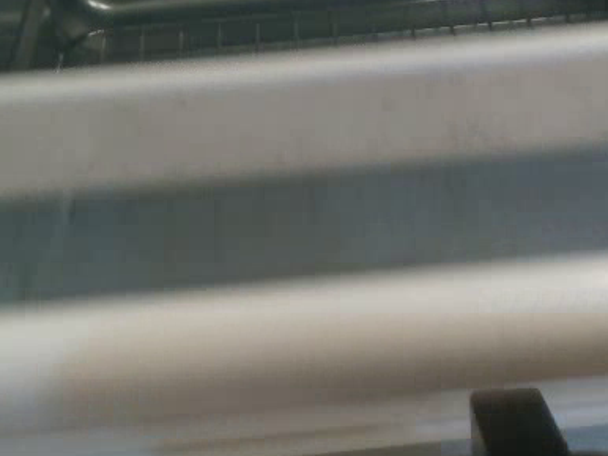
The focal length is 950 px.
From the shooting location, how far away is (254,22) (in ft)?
1.918

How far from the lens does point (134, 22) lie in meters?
0.582

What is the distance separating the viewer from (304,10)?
58.7 centimetres

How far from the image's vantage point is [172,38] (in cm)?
57.6
